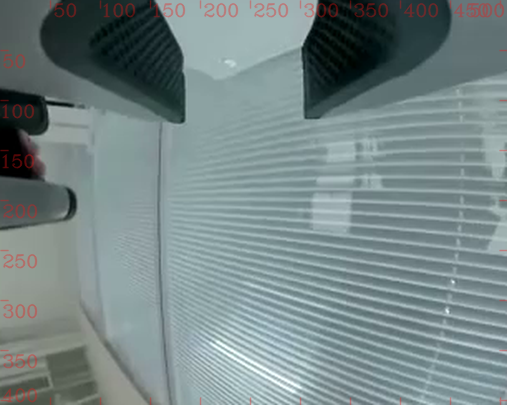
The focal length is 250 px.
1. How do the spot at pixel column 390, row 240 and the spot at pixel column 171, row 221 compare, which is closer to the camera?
the spot at pixel column 390, row 240
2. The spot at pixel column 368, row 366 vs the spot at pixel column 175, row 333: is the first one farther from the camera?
no
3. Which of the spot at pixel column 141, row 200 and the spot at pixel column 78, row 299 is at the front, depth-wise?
the spot at pixel column 141, row 200
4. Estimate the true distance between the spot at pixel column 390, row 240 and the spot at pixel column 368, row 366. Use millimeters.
~263 mm
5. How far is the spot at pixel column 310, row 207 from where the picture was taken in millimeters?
~538 mm
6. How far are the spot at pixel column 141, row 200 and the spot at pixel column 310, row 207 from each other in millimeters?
~836 mm
